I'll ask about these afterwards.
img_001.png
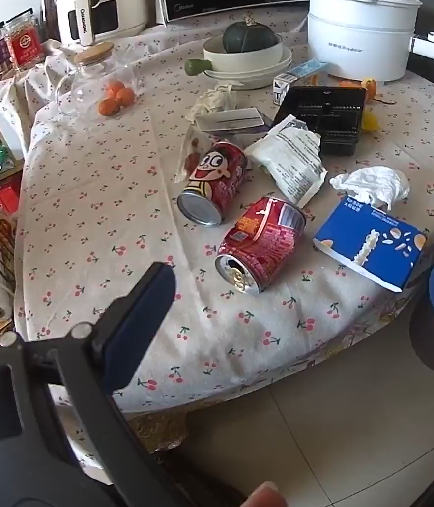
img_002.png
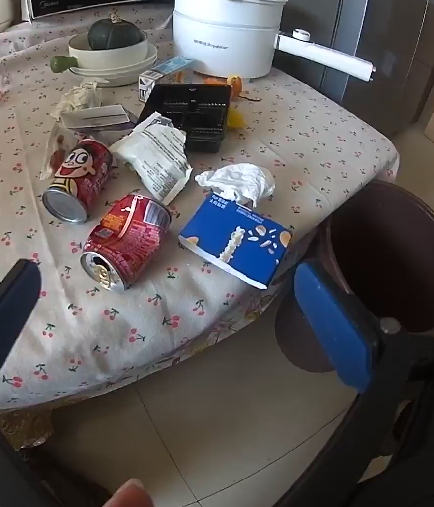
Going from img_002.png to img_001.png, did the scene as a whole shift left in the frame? No.
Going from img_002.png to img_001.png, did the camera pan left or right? Left.
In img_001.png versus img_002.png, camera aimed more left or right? Left.
